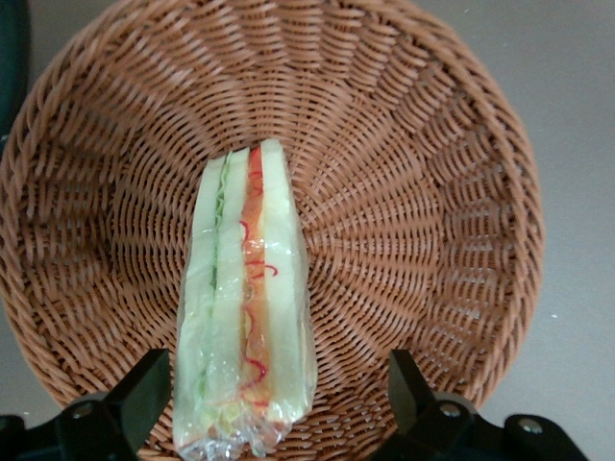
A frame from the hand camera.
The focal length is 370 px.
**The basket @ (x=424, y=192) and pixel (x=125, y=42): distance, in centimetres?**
18.5cm

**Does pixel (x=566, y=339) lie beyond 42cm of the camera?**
no

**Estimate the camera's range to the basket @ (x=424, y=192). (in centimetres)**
23.1cm

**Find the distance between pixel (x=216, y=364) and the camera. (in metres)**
0.137m

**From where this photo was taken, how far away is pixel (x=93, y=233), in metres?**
0.231m

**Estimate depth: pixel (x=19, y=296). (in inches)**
7.8in

